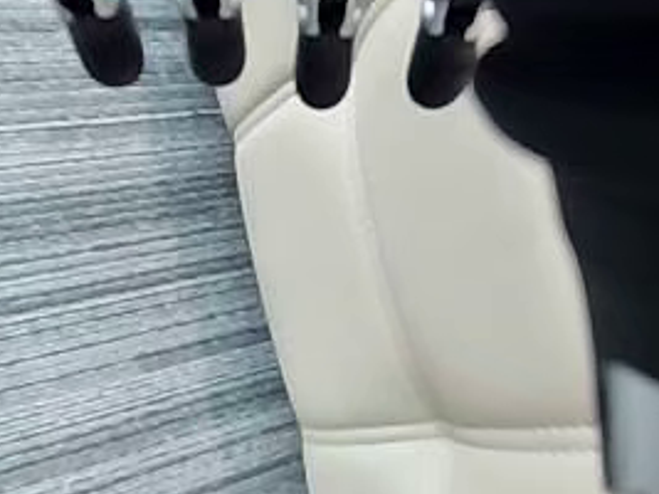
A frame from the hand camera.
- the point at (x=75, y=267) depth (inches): 18.8
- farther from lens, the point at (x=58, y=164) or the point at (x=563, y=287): point at (x=58, y=164)
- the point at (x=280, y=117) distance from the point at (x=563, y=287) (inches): 8.0
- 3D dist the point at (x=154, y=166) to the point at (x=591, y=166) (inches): 18.9
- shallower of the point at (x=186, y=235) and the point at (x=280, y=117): point at (x=280, y=117)
